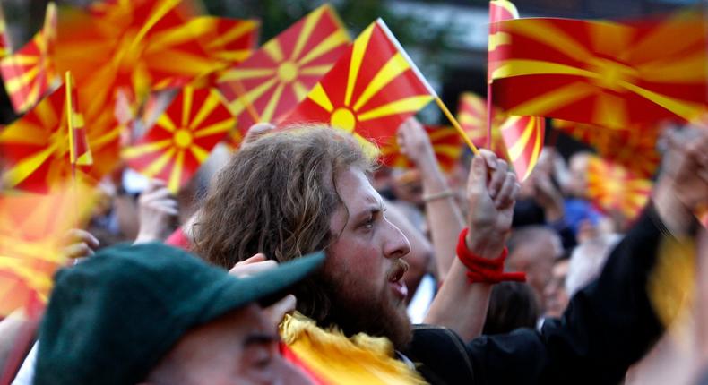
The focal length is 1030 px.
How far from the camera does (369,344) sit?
201cm

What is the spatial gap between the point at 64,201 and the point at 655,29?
1.76 m

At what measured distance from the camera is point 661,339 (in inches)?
71.4

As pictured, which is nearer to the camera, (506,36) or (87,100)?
(506,36)

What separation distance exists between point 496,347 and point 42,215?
4.54ft

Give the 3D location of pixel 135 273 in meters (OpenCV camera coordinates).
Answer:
(-0.30, 0.11, 1.40)

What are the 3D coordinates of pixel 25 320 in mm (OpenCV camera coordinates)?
(-835, 327, 2609)

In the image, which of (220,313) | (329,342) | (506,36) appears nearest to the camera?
(220,313)

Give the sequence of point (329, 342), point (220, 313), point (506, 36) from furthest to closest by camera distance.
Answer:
point (506, 36), point (329, 342), point (220, 313)

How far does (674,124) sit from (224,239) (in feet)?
3.23

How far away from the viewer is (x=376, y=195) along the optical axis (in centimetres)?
225

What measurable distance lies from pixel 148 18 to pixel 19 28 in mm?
8240

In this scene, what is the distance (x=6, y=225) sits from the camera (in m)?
2.93

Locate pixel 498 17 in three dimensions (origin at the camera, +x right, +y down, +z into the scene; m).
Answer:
(0.41, -0.50, 2.90)

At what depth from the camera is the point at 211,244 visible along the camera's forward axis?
2248 millimetres

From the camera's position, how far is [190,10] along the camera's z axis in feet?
13.6

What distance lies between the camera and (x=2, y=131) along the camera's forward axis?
11.7ft

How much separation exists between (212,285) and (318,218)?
0.73m

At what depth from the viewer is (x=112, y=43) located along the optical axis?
4074mm

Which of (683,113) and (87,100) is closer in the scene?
(683,113)

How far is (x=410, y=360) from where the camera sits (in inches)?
87.6

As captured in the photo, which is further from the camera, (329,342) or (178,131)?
(178,131)

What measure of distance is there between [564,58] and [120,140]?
2.32 m
